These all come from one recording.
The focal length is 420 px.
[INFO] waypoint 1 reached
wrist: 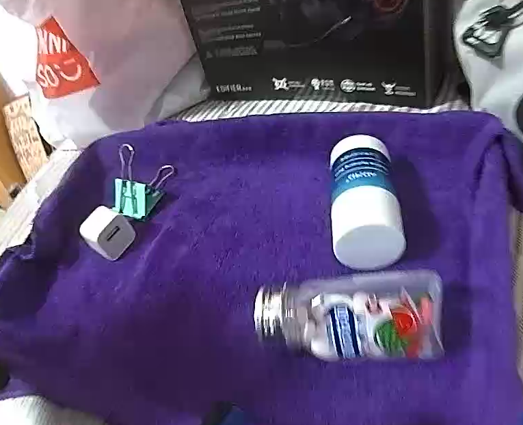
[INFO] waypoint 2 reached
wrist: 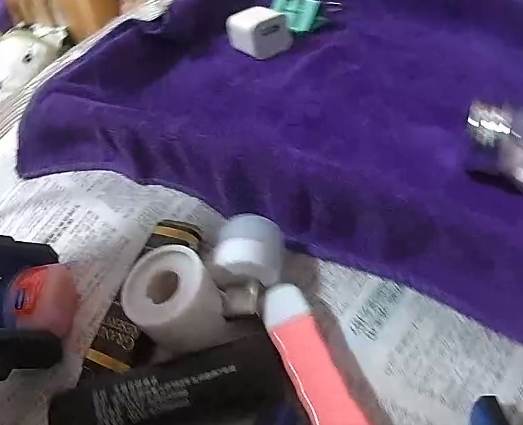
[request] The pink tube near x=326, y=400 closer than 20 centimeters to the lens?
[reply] yes
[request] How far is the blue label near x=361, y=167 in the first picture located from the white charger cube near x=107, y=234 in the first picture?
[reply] 17.2 centimeters
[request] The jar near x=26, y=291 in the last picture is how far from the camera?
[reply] 14.9 centimeters
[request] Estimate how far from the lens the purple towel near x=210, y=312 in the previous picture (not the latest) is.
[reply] 22.6 centimeters
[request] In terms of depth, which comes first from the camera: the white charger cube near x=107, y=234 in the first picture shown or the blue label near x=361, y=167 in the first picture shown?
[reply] the blue label
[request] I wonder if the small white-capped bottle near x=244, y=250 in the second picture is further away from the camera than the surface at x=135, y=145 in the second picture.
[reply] no
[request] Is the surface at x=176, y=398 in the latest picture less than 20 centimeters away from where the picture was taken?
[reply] yes
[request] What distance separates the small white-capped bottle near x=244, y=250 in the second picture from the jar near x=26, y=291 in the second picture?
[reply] 9.4 centimeters
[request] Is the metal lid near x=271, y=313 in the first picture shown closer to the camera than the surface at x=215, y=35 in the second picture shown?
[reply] yes
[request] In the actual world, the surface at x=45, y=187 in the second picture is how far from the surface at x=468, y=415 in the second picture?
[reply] 24.1 centimeters
